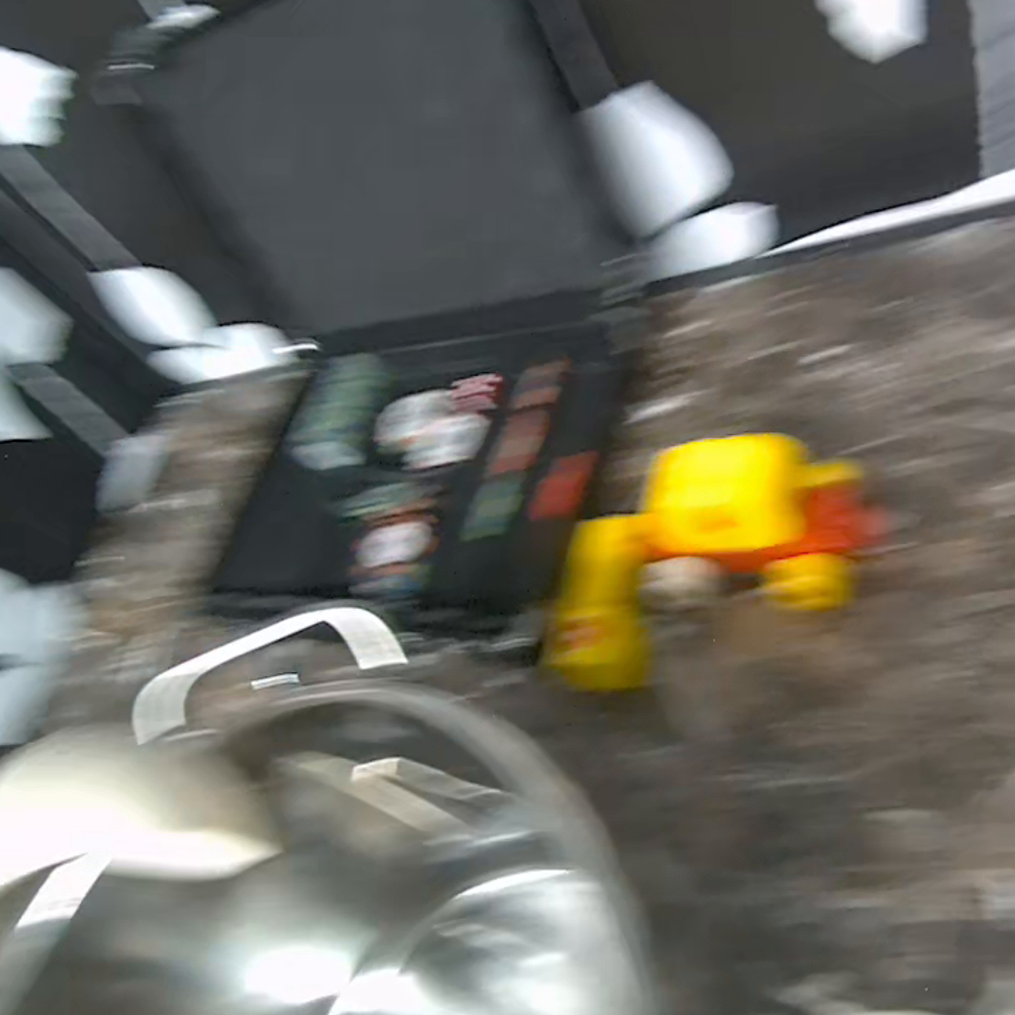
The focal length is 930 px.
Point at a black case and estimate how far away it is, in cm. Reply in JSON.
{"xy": [367, 127], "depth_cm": 53.6}
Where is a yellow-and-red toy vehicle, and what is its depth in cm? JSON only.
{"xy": [752, 511], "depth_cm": 40.5}
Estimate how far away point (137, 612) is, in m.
0.722
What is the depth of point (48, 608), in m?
0.804
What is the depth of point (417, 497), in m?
0.572
